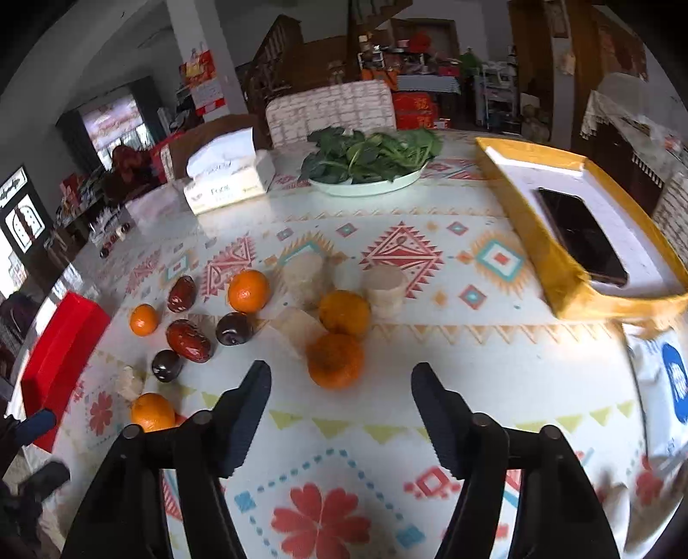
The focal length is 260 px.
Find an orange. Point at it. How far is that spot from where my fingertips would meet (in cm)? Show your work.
Where the fingertips would meet: at (342, 369), depth ~ 12.9 cm
Orange: at (335, 357), depth ~ 14.0 cm
Ahead = object depth - fingertip depth = 14.0 - 12.9 = 1.1 cm
Right of the fingertips ~ -0.3 cm
Down from the fingertips ~ -0.4 cm
Straight-line distance = sqrt(ahead**2 + right**2 + down**2) = sqrt(1.1**2 + (-0.3)**2 + (-0.4)**2) = 1.2 cm
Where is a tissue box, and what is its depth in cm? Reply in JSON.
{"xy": [216, 189], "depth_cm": 34.9}
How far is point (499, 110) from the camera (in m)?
2.32
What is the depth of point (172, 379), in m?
0.17
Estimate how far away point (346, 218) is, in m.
0.28
